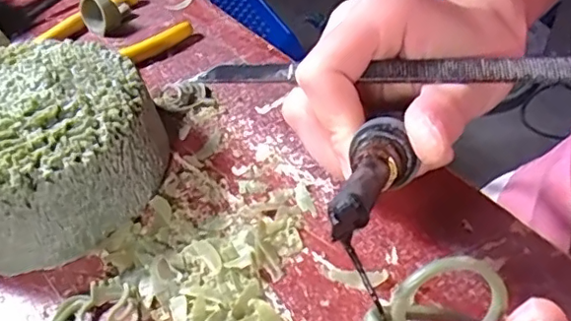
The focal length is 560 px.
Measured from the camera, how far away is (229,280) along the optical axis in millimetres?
207

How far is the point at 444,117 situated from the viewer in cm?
18.0

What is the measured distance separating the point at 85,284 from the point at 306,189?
0.097m

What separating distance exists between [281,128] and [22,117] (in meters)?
0.118

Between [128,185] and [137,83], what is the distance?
0.045 metres

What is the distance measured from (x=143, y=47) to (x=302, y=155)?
11.9cm

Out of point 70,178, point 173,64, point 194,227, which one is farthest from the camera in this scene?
point 173,64

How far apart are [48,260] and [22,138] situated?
4.8 cm

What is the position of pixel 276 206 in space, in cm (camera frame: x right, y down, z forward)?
(-0.4, 1.9, 23.4)

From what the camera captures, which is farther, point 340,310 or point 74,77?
point 74,77

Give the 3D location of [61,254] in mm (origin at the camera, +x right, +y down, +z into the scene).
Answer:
(-86, 37, 211)

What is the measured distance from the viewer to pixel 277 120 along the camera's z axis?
0.275 m

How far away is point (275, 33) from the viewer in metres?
0.893

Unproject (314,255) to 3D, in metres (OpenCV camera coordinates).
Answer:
(0.010, 0.035, 0.218)

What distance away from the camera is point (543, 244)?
0.221 meters

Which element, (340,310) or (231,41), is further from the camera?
(231,41)

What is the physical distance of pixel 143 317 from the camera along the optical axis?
7.77 inches

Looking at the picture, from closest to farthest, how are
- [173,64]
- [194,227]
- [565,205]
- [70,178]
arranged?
[70,178], [194,227], [173,64], [565,205]

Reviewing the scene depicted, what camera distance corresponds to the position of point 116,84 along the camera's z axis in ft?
0.743

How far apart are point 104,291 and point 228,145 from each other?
91 mm

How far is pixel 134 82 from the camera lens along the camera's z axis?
0.232m

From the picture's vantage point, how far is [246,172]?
249mm

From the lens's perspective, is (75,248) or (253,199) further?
(253,199)
